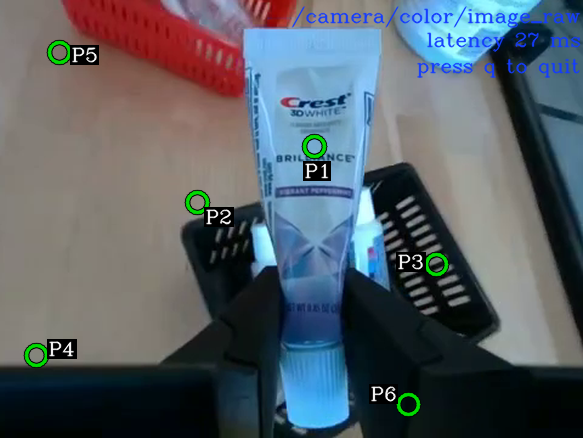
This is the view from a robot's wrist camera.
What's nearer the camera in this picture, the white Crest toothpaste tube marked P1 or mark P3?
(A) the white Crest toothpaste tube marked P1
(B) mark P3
(A)
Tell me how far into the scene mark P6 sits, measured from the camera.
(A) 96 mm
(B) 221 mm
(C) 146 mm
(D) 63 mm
(D)
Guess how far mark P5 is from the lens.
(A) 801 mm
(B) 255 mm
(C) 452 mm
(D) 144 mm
(B)
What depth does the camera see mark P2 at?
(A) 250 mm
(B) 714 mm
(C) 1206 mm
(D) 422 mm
(A)
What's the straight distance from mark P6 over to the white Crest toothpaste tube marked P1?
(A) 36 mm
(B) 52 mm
(B)
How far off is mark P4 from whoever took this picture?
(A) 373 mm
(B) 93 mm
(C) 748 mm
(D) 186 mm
(D)
